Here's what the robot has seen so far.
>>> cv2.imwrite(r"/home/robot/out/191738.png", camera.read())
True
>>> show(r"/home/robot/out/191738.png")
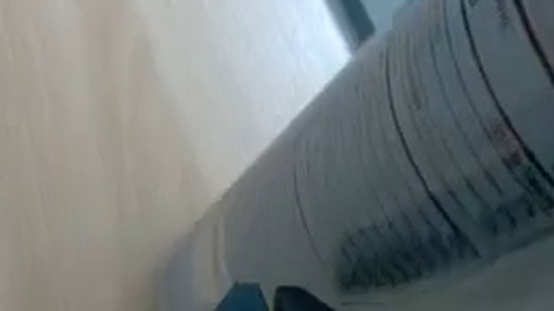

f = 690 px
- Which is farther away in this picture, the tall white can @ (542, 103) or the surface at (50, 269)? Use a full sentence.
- Seen from the camera, of the tall white can @ (542, 103) and the surface at (50, 269) the further one is the surface at (50, 269).
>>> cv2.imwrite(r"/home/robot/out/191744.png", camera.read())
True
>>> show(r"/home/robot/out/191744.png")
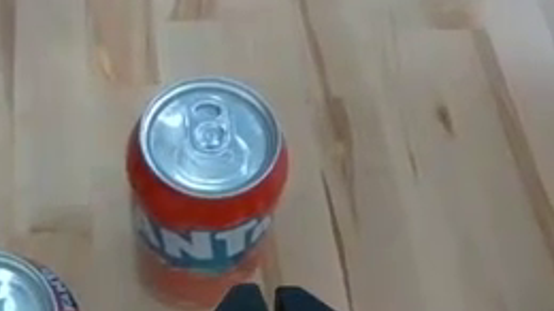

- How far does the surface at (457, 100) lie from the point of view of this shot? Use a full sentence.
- The distance between the lens and the surface at (457, 100) is 44.7 centimetres.
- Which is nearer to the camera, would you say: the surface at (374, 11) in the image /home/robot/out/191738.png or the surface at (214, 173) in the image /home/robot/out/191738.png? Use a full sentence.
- From the camera's viewpoint, the closer of the surface at (374, 11) in the image /home/robot/out/191738.png and the surface at (214, 173) in the image /home/robot/out/191738.png is the surface at (214, 173) in the image /home/robot/out/191738.png.
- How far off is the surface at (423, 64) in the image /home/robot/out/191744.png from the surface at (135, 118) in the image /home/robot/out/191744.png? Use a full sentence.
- The segment joining the surface at (135, 118) in the image /home/robot/out/191744.png and the surface at (423, 64) in the image /home/robot/out/191744.png has a length of 18.7 centimetres.
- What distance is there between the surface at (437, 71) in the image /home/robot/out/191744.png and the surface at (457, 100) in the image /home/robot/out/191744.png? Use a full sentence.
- Measured in 3D, the distance from the surface at (437, 71) in the image /home/robot/out/191744.png to the surface at (457, 100) in the image /home/robot/out/191744.png is 2.4 centimetres.
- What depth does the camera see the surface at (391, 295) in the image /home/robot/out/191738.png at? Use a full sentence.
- The camera sees the surface at (391, 295) in the image /home/robot/out/191738.png at a depth of 10.3 centimetres.
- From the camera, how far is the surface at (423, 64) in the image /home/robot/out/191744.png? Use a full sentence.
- Judging by eye, the surface at (423, 64) in the image /home/robot/out/191744.png is 45.7 centimetres from the camera.
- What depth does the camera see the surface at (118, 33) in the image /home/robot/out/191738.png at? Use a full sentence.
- Measured from the camera, the surface at (118, 33) in the image /home/robot/out/191738.png is 20.9 centimetres away.
